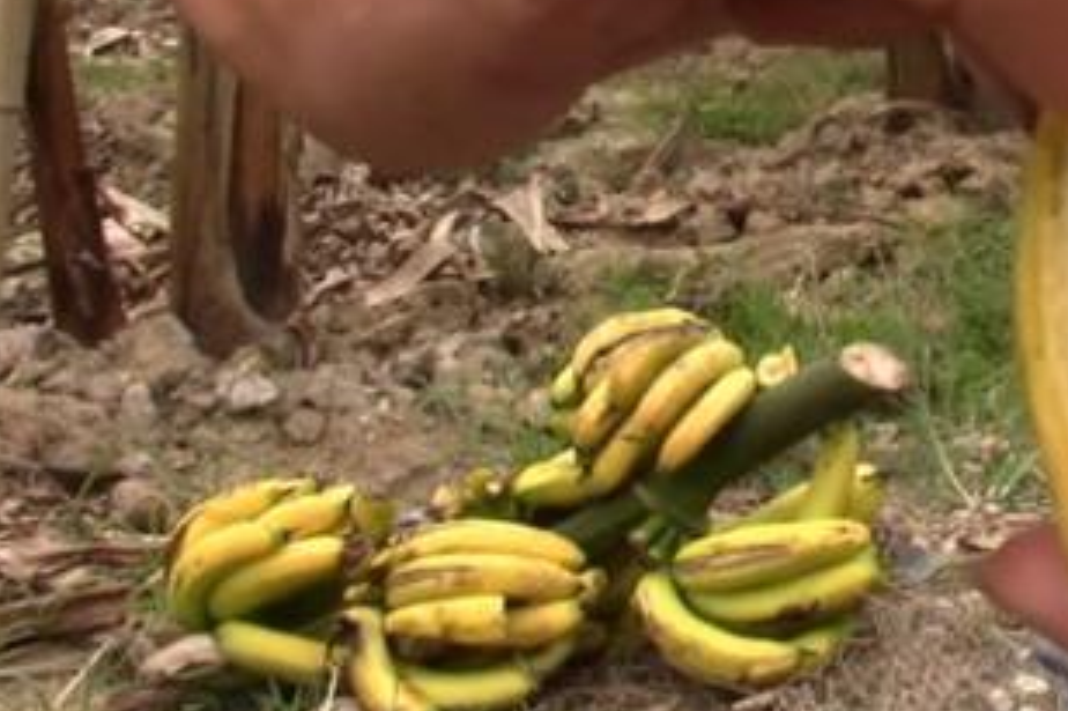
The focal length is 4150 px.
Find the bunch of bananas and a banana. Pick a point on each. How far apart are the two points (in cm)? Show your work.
Bunch of bananas: at (532, 574), depth: about 279.5 cm
Banana: at (722, 643), depth: about 279.6 cm
Gap across the image: about 13.7 cm
Depth gap = 279.6 - 279.5 = 0.1 cm
Total distance = sqrt(gap across the image^2 + depth gap^2) = sqrt(13.7^2 + 0.1^2) = 13.7 cm
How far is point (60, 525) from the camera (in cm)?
311.4
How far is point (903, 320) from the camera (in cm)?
346.4
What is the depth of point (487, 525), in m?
2.840
